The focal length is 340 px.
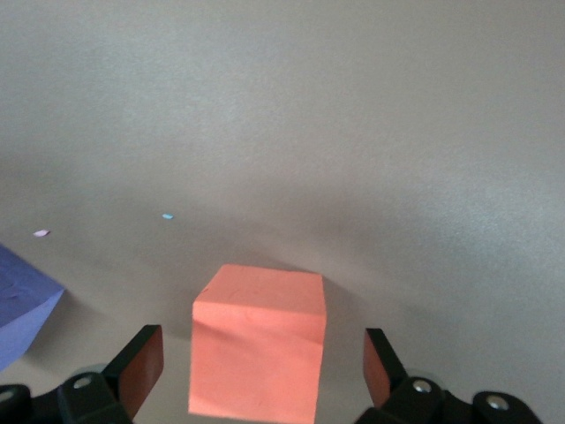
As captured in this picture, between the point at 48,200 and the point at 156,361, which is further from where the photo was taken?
the point at 48,200

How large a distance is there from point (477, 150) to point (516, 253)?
6.9cm

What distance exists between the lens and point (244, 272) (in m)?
0.204

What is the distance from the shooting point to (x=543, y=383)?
0.222 m

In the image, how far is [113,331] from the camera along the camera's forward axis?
0.742 feet

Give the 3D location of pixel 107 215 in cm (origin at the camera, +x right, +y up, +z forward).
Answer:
(-11.1, 0.0, 21.3)

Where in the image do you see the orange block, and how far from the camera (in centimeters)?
[257,353], 16.0 centimeters

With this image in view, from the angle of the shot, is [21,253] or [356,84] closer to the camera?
[356,84]

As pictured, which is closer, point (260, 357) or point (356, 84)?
point (260, 357)

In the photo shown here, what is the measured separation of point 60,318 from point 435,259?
24.6cm

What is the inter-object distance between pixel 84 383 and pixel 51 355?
0.167 metres

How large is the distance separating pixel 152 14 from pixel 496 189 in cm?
22.4

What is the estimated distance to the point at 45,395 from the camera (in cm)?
10.5

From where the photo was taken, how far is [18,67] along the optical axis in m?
0.199

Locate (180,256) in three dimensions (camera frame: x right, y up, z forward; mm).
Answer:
(-66, -26, 216)

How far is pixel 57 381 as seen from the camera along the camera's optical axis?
0.234 m

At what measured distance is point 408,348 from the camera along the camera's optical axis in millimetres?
221

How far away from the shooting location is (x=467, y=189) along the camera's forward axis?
0.664ft
